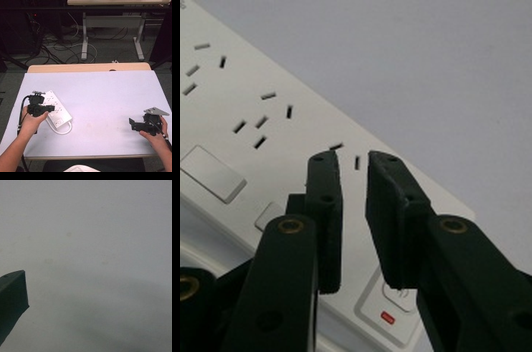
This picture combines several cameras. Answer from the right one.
What is the distance between the camera and the switch located at [211, 173]? Measure in mm.
about 145 millimeters
The switch located at [211, 173]: how wide? Measure in mm.
about 13 millimeters
What length does the switch located at [211, 173] have? Measure in mm.
about 30 millimeters
distance from camera to the white power strip located at [218, 132]? Measure in mm.
about 154 millimeters
